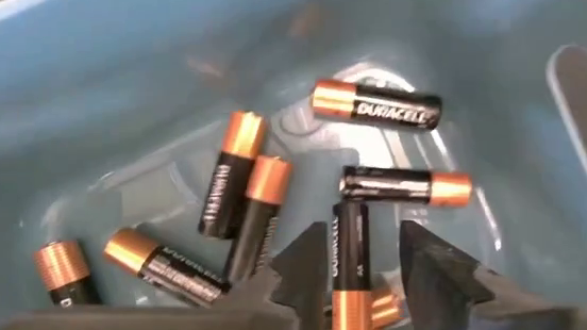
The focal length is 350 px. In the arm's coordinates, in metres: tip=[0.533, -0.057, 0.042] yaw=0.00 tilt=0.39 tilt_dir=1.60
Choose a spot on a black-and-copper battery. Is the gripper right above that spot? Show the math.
Black-and-copper battery: at (348, 271)
Where the gripper would land: (356, 233)
Error right in the picture ≈ -0.003 m
Error up in the picture ≈ -0.014 m
Picture right, in the arm's axes = (cos(yaw), sin(yaw)) = (cos(0.00), sin(0.00)) = (1.000, 0.000)
Picture up, in the arm's axes = (-sin(yaw), cos(yaw)) = (0.000, 1.000)
Move = error right · picture right + error up · picture up = -0.003 · (1.000, 0.000) + (-0.014) · (0.000, 1.000) = (-0.003, -0.014) m
New position = tip + move = (0.533, -0.057) + (-0.003, -0.014) = (0.530, -0.071) m
Distance to move = √((-0.003)² + (-0.014)²) = 0.014 m
Lined up (within 0.02 m)? 0.014 < 0.02, so yes
